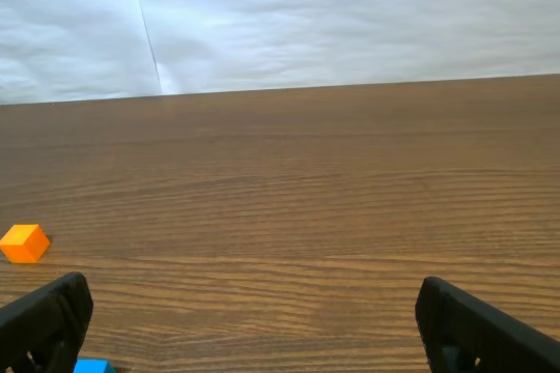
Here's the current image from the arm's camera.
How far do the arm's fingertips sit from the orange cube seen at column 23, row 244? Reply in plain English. The separation between the fingertips and the orange cube seen at column 23, row 244 measures 29.5 centimeters.
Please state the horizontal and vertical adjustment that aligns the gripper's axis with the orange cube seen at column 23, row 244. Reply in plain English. In the gripper's own frame, pointing the fingers straight at the orange cube seen at column 23, row 244 calls for a shift of 21.1 centimeters left and 11.5 centimeters down.
